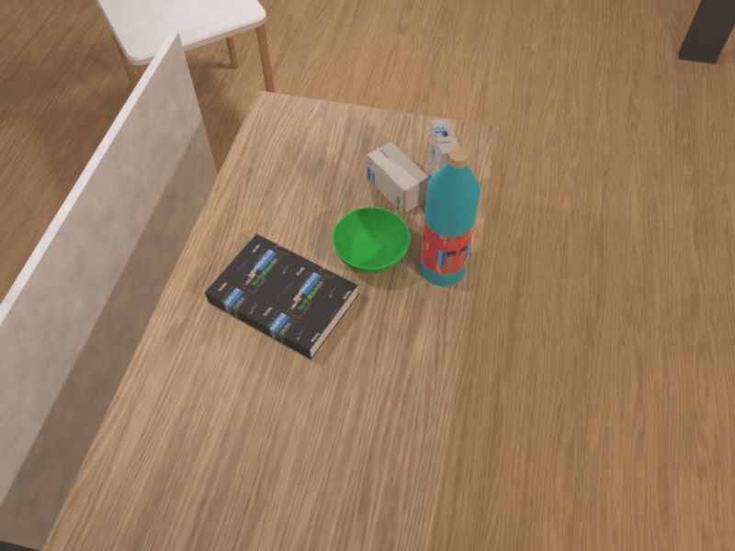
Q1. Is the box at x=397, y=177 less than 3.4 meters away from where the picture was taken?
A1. Yes.

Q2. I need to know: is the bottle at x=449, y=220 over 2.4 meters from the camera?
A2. No.

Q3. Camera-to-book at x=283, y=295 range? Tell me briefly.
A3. It's about 1.27 meters away.

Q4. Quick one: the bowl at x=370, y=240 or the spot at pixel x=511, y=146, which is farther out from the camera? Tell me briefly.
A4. The spot at pixel x=511, y=146 is farther.

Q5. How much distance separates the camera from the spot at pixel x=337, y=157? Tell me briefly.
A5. 1.51 meters.

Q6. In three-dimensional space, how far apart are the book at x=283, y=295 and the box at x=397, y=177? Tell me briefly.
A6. Straight line: 0.33 meters.

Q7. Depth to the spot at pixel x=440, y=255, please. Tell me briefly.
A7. Looks like 1.24 meters.

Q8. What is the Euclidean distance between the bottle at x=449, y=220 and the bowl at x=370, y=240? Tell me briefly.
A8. It comes to 0.26 meters.

